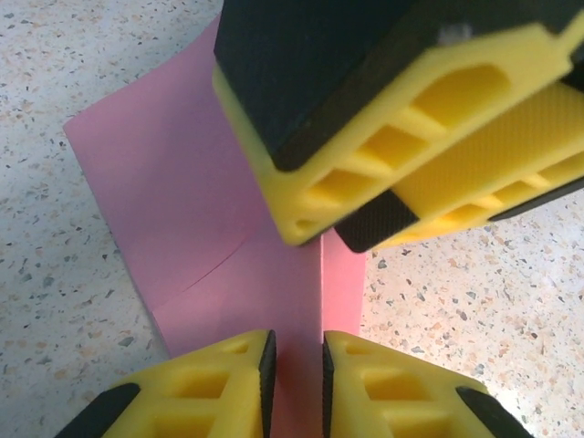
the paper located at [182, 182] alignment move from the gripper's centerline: left: 47 millimetres, up: 20 millimetres
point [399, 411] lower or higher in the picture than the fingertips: lower
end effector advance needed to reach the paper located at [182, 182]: 66 millimetres
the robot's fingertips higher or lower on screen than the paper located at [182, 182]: lower
